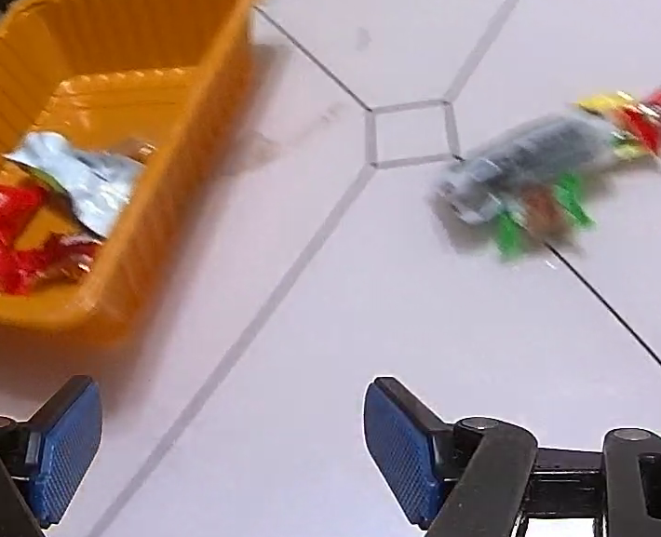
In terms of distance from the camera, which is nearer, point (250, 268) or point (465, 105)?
point (250, 268)

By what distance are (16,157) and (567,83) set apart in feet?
1.092

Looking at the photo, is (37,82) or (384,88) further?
(37,82)

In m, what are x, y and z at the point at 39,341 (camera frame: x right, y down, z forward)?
(-0.151, 0.040, 0.341)

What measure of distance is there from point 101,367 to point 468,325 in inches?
6.85

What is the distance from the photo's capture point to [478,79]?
38.9 centimetres

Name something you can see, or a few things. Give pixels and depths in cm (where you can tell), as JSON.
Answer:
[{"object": "silver packet", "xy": [87, 177], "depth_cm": 36.8}, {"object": "orange tray", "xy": [180, 102]}]

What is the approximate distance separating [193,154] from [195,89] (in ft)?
0.124

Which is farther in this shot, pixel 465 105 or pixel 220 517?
pixel 465 105

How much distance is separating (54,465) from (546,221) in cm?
25.1

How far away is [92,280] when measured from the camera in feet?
0.862

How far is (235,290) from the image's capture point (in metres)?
0.335

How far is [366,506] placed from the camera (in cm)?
25.7

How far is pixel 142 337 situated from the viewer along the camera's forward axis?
0.330 metres

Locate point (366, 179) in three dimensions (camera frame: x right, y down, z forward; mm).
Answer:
(19, -46, 361)

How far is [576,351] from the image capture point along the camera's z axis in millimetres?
276

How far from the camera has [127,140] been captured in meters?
0.409

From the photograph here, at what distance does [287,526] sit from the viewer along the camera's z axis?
258 millimetres
